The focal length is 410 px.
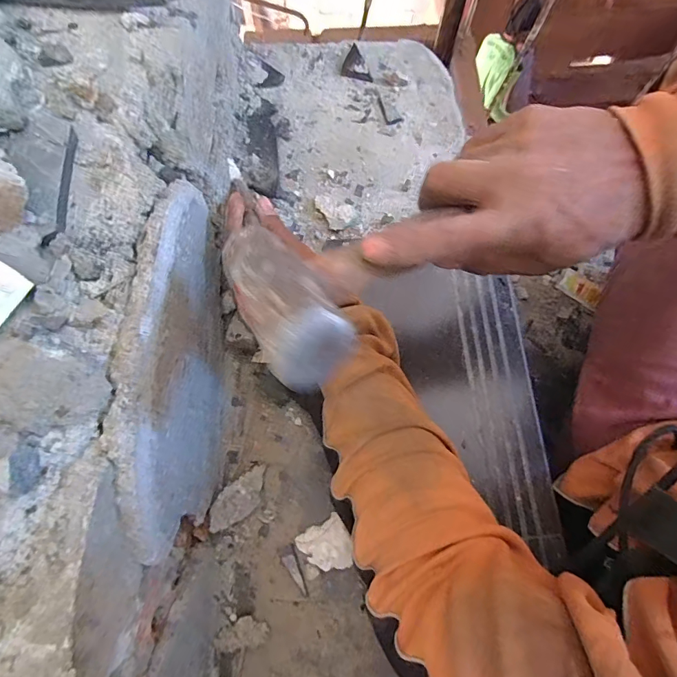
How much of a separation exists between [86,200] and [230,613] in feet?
1.05

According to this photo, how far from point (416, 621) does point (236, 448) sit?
19.8cm

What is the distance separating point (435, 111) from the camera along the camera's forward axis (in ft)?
1.62

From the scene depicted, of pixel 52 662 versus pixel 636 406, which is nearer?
pixel 52 662

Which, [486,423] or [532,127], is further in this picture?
[486,423]

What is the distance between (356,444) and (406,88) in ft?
1.44

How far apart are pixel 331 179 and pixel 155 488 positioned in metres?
0.36

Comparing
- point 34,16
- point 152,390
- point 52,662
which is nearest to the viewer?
point 52,662

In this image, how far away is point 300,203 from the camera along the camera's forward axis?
0.45 metres

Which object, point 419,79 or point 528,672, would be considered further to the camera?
point 419,79

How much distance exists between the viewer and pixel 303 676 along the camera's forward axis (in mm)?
314

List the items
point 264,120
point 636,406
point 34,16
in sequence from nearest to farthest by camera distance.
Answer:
point 34,16, point 636,406, point 264,120

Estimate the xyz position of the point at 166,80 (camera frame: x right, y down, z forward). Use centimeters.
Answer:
(-11.8, -17.7, 28.0)

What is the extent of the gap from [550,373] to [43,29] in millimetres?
623

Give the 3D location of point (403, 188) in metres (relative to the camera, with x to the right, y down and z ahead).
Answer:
(0.073, -0.169, 0.460)

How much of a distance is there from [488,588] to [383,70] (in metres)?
0.55

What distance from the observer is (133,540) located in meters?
0.22

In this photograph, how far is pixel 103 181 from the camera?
0.24 meters

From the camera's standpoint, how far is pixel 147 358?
0.726ft

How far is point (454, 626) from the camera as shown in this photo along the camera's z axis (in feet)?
0.73

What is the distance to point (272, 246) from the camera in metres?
0.22

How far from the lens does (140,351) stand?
0.22m

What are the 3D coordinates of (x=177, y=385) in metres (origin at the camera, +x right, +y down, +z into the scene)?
(-0.105, 0.031, 0.265)
